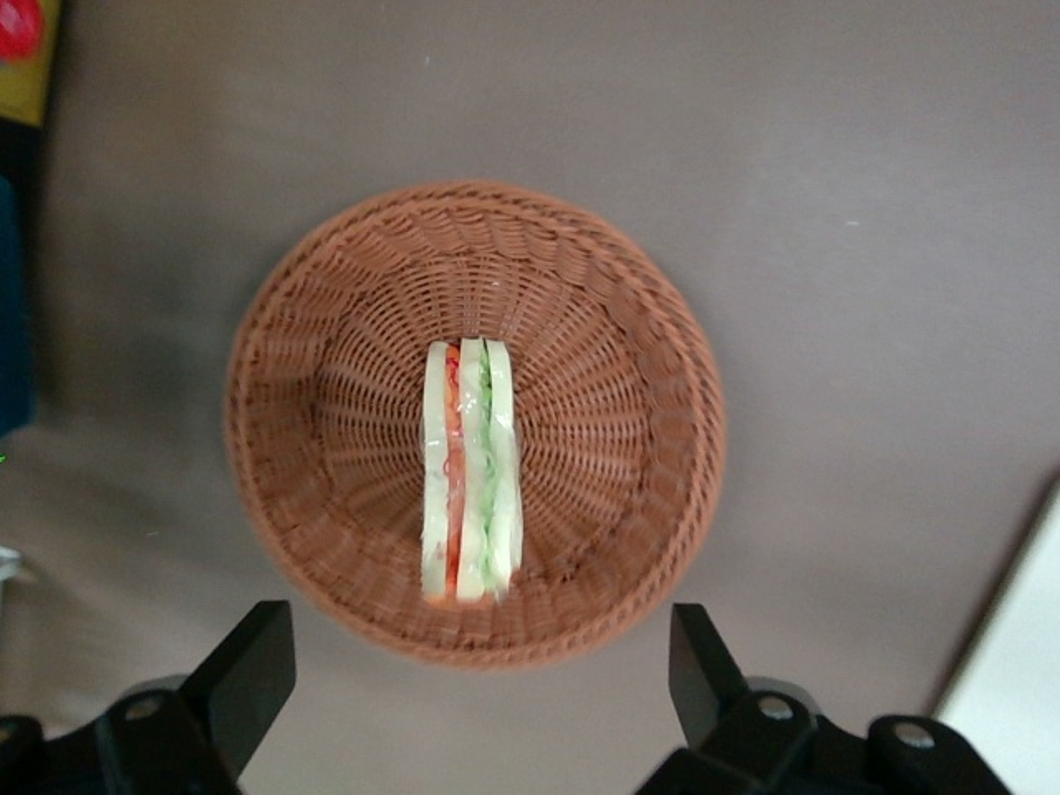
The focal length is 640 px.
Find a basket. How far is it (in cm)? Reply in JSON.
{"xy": [638, 414], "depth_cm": 40.2}
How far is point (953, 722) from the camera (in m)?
0.435
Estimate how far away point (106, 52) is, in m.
0.390
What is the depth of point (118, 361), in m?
0.438
